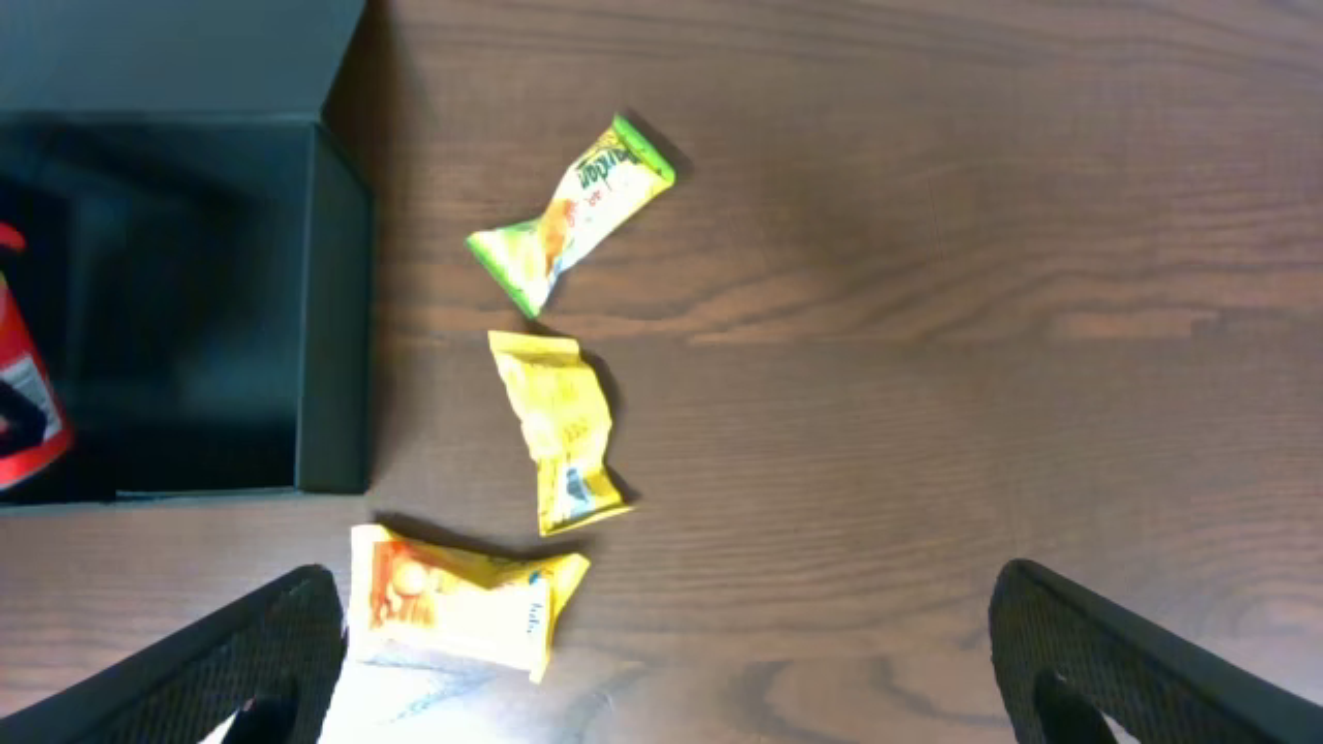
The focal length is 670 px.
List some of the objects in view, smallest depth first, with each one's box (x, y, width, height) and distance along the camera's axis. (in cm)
yellow snack packet: [347, 525, 242, 157], 32.8 cm
yellow snack packet: [490, 331, 140, 204], 35.4 cm
black box: [0, 0, 374, 496], 38.0 cm
yellow snack packet: [467, 116, 209, 202], 38.0 cm

